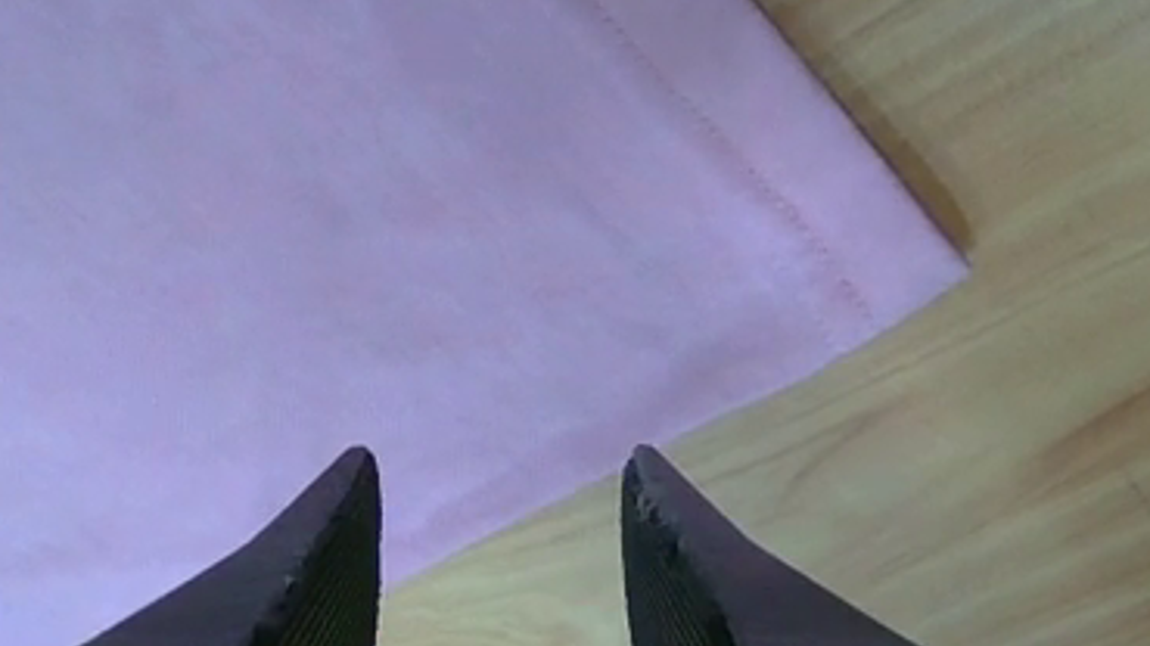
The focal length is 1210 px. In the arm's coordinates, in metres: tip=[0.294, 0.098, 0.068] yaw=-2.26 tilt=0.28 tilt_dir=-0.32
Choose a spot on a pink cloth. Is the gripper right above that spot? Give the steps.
Pink cloth: at (128, 66)
Where the gripper would land: (542, 254)
Offset right in the image ≈ -0.063 m
Offset up in the image ≈ 0.031 m
Image right, in the arm's axes = (cos(yaw), sin(yaw)) = (cos(-2.26), sin(-2.26)) = (-0.636, -0.772)
Image up, in the arm's axes = (-sin(yaw), cos(yaw)) = (0.772, -0.636)
Move = offset right × image right + offset up × image up = -0.063 × (-0.636, -0.772) + 0.031 × (0.772, -0.636) = (0.064, 0.029) m
Target = tip + move = (0.294, 0.098) + (0.064, 0.029) = (0.358, 0.127) m
Distance to move = √(0.064² + 0.029²) = 0.070 m
Lined up (within 0.02 m)? 0.070 ≥ 0.02, so no
